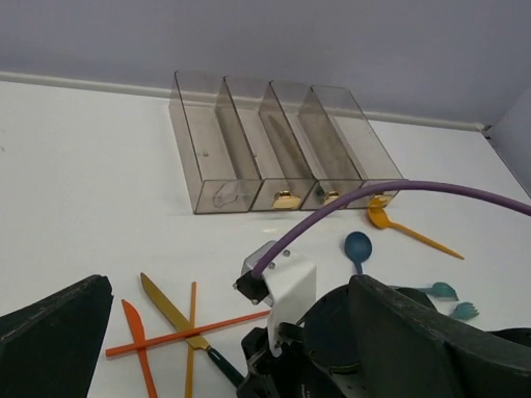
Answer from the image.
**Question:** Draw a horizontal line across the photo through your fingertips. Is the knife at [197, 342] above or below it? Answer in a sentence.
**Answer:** In the photo, the knife at [197, 342] is below the fingertips.

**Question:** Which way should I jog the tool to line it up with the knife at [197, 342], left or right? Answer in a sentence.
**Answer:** Relative to the end effector, the knife at [197, 342] falls on the left.

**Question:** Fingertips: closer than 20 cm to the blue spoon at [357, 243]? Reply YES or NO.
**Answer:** NO

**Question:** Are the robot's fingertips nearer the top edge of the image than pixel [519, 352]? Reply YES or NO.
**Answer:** YES.

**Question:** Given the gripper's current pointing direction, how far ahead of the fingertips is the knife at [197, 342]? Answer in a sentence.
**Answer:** Along where the gripper points, the separation between its tips and the knife at [197, 342] is 0.11 m.

